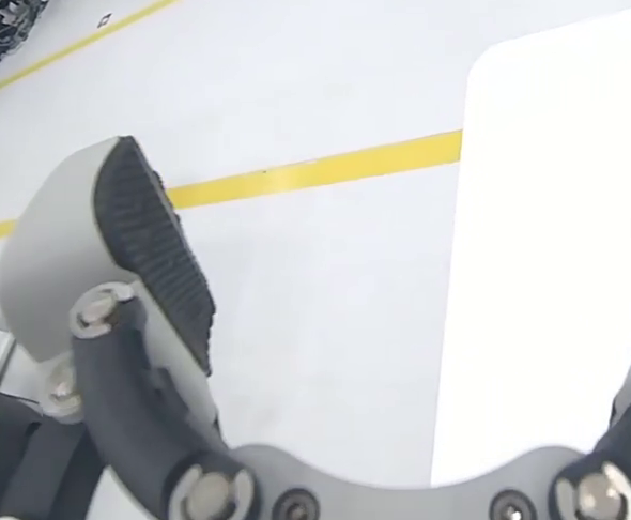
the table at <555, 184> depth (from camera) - 0.461 m.
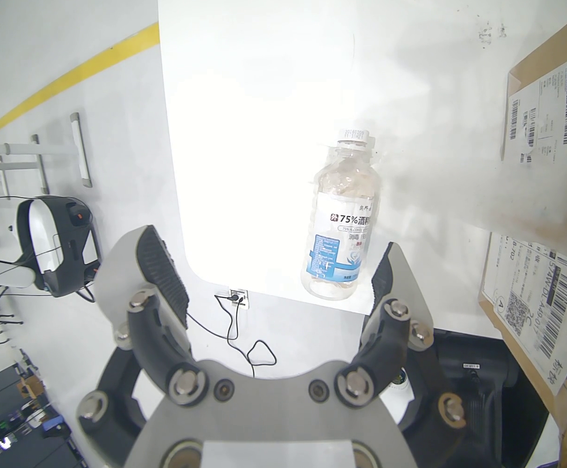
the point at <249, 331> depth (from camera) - 1.171 m.
